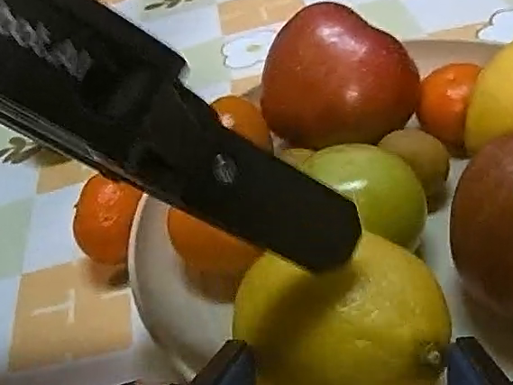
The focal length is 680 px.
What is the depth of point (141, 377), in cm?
22.2
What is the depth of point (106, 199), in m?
0.249
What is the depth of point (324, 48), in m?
0.248
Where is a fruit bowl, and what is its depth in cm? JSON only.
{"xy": [189, 323], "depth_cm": 22.2}
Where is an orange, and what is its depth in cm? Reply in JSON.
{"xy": [104, 213], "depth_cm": 24.7}
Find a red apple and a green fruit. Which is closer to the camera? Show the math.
Red apple: pixel (339, 79), depth ~ 24.4 cm
Green fruit: pixel (384, 188), depth ~ 20.9 cm
Depths: 20.9 < 24.4
Closer to the camera: green fruit
